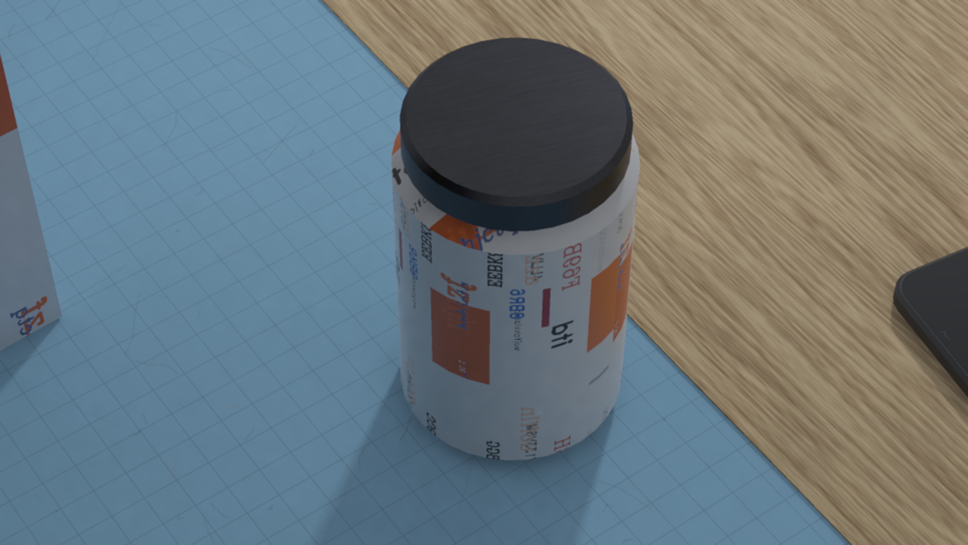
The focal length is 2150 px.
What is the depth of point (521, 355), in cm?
67.3
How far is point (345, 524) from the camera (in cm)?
70.7
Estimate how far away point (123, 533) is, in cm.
70.5
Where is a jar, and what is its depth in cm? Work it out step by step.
Pixel: (513, 245)
Edge pixels: (395, 252), (632, 245)
Apparent size = sqrt((632 - 395)^2 + (252 - 245)^2) = 237 px
Real size: about 7.4 cm
Depth = focal length * real size / apparent size = 2150 * 7.4 / 237 = 67.1 cm
